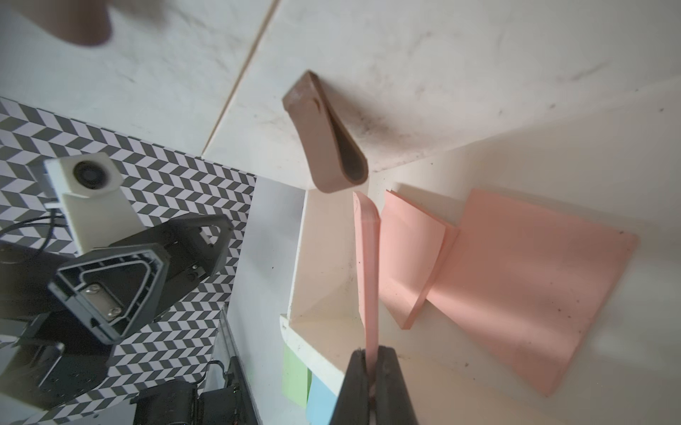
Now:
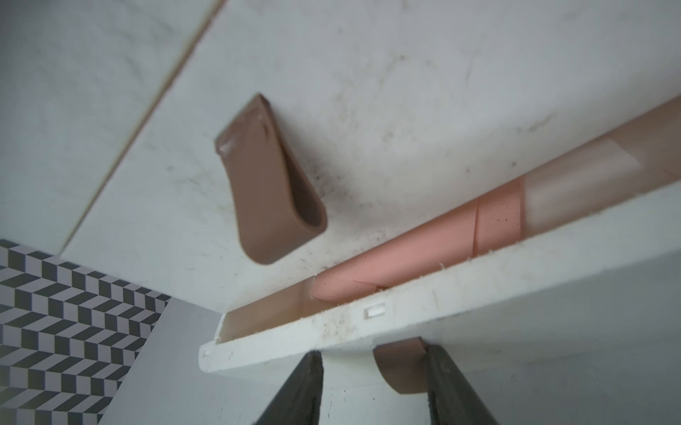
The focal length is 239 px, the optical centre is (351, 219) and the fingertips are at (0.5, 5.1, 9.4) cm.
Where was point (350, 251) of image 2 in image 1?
[394, 163]
